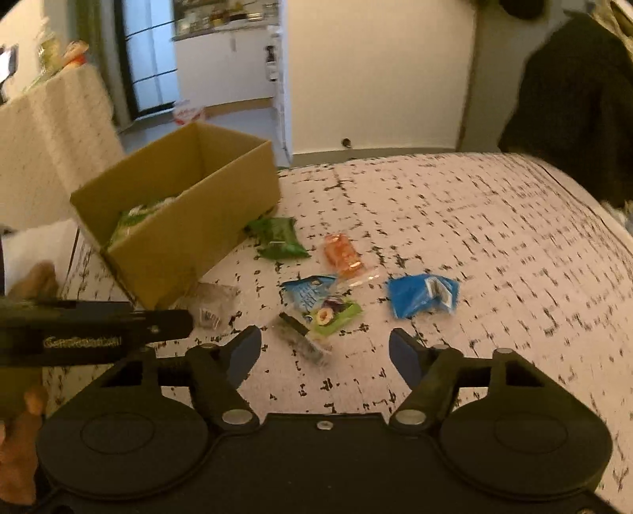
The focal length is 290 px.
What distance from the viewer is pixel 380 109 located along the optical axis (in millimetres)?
1243

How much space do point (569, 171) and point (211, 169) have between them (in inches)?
24.79

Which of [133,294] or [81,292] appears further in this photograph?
[81,292]

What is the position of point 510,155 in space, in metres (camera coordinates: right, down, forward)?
(0.358, -0.202, 0.462)

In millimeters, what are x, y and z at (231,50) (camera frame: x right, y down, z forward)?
(-730, -1624, 1787)

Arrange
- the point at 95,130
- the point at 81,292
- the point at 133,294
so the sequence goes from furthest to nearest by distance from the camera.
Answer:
the point at 95,130
the point at 81,292
the point at 133,294

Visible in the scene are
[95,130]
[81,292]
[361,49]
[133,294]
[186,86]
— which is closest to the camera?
[133,294]

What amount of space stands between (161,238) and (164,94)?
117.67 inches

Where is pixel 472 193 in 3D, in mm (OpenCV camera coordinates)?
(201, -90, 361)

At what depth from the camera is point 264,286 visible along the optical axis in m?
0.260

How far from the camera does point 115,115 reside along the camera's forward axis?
212.0 cm

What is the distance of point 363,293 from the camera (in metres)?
0.251

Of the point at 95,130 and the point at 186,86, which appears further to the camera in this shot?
the point at 186,86

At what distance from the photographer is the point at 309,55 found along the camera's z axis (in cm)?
101.5

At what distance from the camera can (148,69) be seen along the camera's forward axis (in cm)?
202.7

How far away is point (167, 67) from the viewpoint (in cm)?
207.7

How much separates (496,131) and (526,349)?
1303 millimetres

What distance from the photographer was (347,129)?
1.287 meters

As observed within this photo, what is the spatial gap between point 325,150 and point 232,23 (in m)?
1.664

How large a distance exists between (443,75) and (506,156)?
1.020 meters

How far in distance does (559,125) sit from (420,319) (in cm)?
49.2

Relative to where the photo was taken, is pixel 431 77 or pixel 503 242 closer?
pixel 503 242

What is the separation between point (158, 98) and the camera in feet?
7.426
